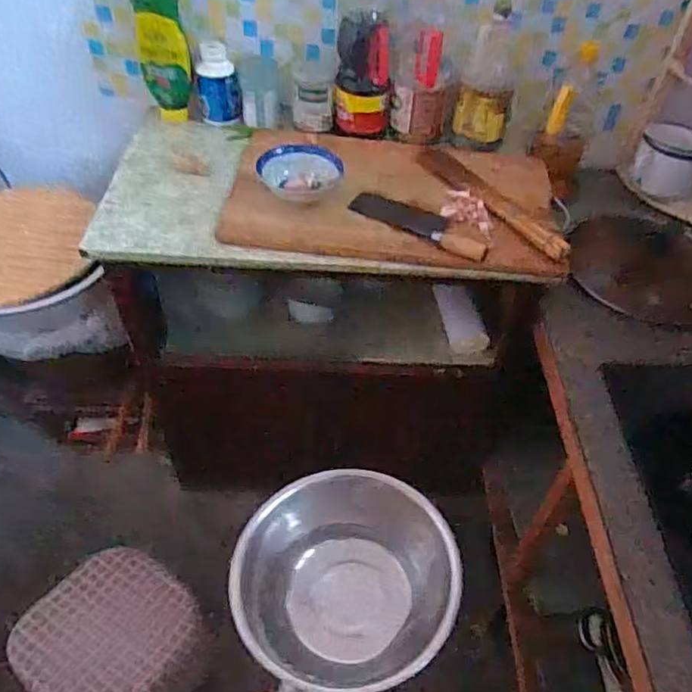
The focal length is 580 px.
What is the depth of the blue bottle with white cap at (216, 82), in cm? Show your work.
Endpoints: (212, 40), (223, 125)
Physical span ≈ 16.7 cm
Apparent span = √((223 - 212)² + (125 - 40)²) = 86 px
Depth = focal length · physical span / apparent span = 580 · 16.7 / 86 = 112.6 cm
